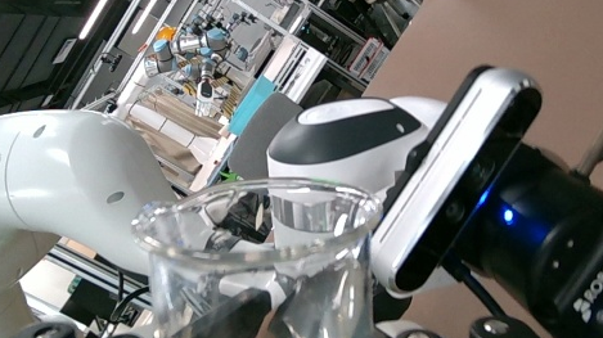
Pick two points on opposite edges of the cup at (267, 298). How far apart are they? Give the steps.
Actual span ~ 4.4 cm
Endpoints: (152, 298), (370, 298)
Span in pixels = 370 - 152 = 218 px
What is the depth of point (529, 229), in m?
0.223
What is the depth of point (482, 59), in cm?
81.6
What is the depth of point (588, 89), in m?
0.547
